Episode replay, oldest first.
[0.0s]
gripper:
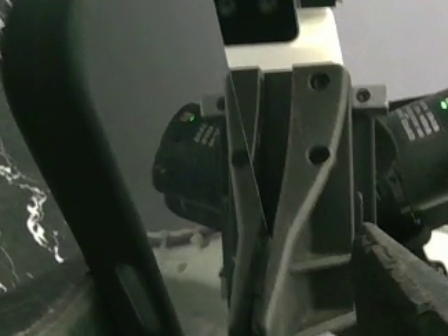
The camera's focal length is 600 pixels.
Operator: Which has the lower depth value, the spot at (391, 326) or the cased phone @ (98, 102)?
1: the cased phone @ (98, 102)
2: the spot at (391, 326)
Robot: 1: the cased phone @ (98, 102)
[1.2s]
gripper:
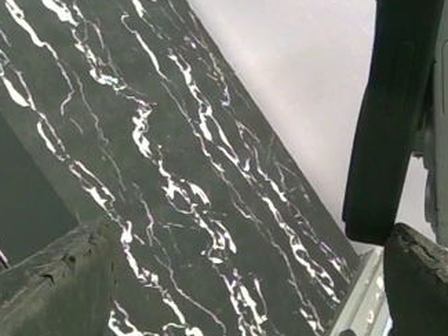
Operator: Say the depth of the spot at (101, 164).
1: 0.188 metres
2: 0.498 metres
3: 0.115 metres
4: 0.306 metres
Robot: 2: 0.498 metres
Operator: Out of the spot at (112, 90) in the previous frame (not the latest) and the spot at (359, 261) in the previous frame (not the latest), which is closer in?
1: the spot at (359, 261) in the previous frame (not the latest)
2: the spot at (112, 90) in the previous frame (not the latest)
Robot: 2: the spot at (112, 90) in the previous frame (not the latest)
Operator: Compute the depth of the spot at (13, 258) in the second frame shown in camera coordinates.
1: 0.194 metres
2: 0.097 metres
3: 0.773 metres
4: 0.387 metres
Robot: 4: 0.387 metres
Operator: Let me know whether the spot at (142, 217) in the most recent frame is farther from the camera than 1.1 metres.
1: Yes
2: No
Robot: 2: No
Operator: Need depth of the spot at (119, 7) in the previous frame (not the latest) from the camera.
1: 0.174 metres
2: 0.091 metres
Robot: 2: 0.091 metres
